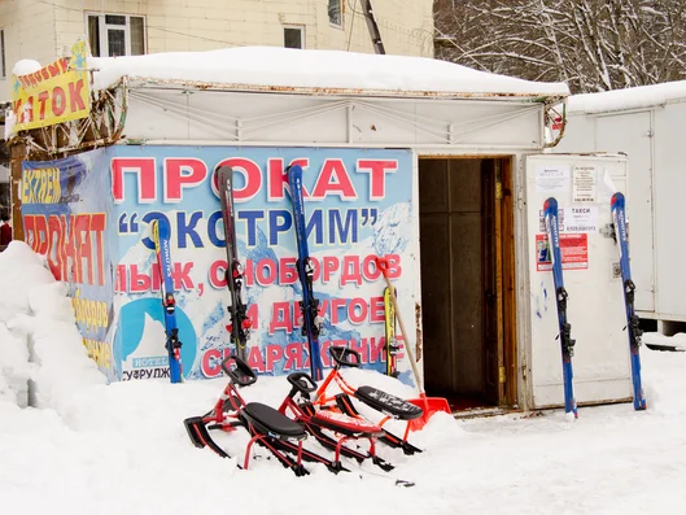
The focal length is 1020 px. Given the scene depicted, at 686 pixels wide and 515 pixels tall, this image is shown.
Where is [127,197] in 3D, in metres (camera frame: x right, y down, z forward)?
(-1.67, -0.46, 7.94)

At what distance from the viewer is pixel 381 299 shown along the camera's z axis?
895 centimetres

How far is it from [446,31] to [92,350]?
24.5 m

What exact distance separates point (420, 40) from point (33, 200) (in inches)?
753

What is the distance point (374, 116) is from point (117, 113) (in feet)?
7.34

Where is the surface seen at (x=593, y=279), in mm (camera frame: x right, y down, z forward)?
(2351, 207, 9561)

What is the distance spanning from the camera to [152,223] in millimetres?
8009

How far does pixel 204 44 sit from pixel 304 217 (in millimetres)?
14027

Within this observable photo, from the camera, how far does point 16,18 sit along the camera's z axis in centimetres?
2150

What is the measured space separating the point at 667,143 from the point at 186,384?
22.6 ft

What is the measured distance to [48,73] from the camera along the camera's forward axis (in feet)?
29.2

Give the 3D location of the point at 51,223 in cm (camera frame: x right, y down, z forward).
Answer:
(-274, -32, 962)

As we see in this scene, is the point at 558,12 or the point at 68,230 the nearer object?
the point at 68,230

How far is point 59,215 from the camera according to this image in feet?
30.7

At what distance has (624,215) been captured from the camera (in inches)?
371

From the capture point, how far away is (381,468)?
7.08 m

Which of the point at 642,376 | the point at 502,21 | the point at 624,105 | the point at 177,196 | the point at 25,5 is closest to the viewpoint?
the point at 177,196

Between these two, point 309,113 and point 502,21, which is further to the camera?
point 502,21

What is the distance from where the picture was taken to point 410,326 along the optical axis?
29.9 ft

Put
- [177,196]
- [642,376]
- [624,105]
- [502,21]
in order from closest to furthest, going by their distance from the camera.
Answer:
[177,196] < [642,376] < [624,105] < [502,21]

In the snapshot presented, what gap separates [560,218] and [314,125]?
2.52 metres

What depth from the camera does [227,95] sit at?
27.3 ft
